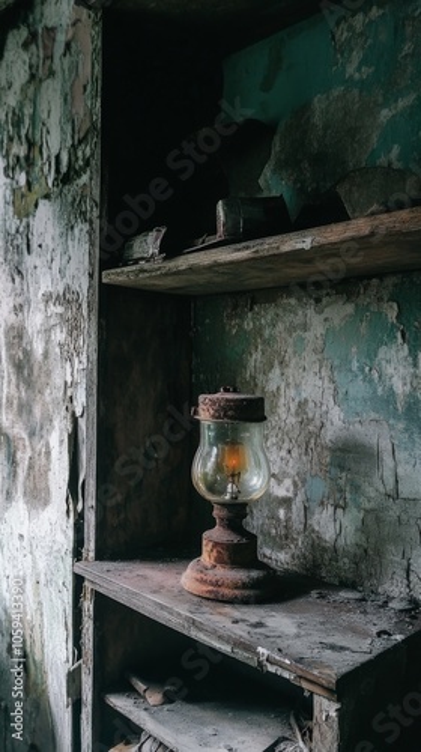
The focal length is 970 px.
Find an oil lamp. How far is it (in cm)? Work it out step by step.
Pixel: (230, 498)
Edge pixels: (229, 600), (230, 387)
Span in the image = sqrt((230 - 229)^2 + (600 - 387)^2) = 213 px
Actual span: about 32.0 cm
Distance from the camera = focal length * actual span / span in the image = 970 * 32.0 / 213 = 145.7 cm
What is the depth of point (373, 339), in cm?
143.5
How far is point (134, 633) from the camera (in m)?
1.644
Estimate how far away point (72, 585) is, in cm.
170.4
